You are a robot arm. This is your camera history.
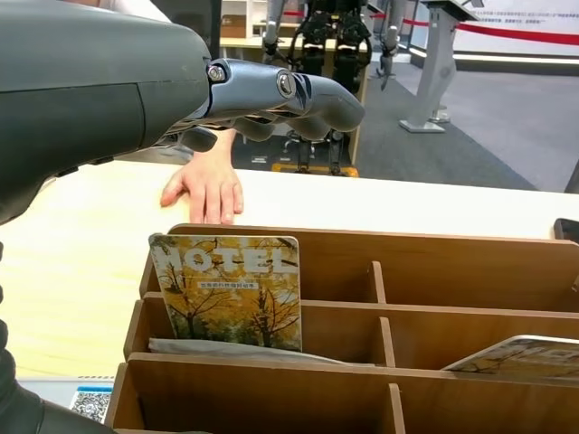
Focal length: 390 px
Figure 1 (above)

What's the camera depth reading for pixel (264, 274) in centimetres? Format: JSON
{"result_cm": 13.1}
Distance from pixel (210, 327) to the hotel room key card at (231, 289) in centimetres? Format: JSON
{"result_cm": 2.3}
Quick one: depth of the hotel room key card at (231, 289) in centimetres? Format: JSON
{"result_cm": 13.6}
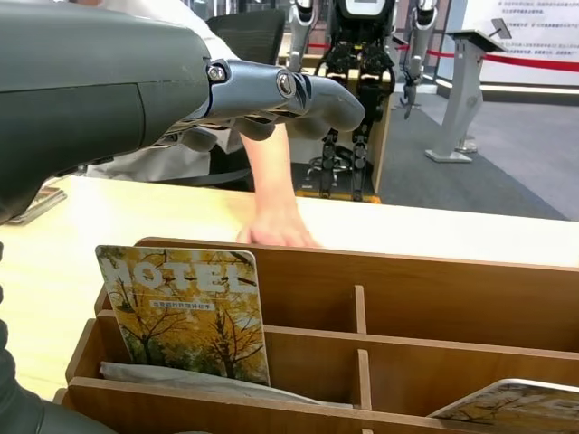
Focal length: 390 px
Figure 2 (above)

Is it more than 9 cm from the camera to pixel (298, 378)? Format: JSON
{"result": true}
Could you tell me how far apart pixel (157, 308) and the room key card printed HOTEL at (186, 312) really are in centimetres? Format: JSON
{"result_cm": 1.0}
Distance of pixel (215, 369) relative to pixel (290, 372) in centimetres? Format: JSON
{"result_cm": 2.6}
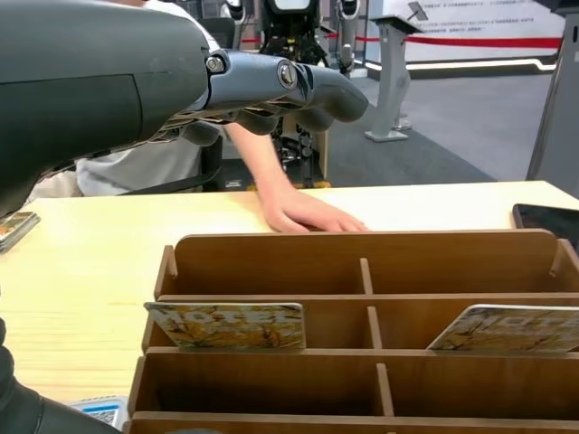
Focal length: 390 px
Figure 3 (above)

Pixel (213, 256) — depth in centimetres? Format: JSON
{"result_cm": 19.4}
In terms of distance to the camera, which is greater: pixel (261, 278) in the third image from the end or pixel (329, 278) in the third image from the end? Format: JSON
{"result": "pixel (329, 278) in the third image from the end"}
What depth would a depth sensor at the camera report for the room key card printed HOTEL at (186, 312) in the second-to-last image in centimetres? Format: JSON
{"result_cm": 12.0}
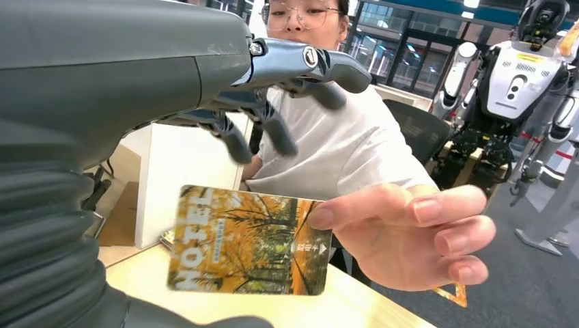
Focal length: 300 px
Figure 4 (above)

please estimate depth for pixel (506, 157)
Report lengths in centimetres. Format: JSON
{"result_cm": 161.2}
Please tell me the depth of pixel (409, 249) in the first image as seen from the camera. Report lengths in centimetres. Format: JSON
{"result_cm": 16.9}
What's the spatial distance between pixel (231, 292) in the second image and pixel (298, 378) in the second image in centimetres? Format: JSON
{"result_cm": 4.6}
